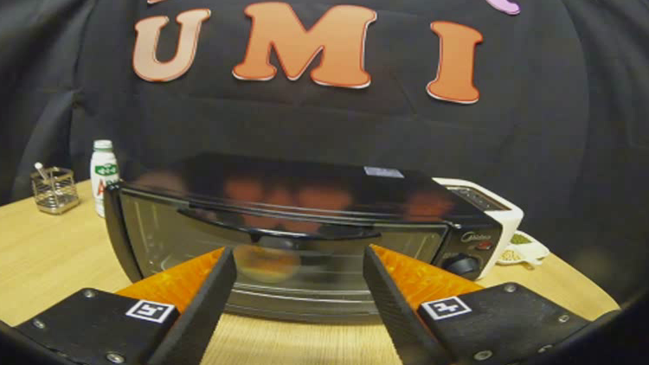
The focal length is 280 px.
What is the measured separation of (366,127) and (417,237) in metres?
0.476

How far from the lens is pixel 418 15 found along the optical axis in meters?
0.571

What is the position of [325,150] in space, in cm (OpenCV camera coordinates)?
(0.4, -9.2, 68.7)

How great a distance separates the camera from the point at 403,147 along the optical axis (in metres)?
0.680

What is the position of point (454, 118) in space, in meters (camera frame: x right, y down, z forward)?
(0.346, -0.179, 0.657)

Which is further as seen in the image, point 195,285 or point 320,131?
point 320,131

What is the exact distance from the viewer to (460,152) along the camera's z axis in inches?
26.94

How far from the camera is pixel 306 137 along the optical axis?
68.1 cm

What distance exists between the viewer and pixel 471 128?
2.178 ft

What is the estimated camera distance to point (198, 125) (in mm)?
687

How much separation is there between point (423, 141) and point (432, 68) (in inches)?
8.56

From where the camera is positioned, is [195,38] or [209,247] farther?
[195,38]

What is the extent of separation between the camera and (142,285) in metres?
0.094

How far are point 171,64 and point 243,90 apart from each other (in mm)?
251

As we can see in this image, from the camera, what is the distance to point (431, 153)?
2.247 feet

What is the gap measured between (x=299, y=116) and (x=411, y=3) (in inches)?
18.47

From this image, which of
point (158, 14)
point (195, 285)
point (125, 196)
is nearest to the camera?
point (195, 285)
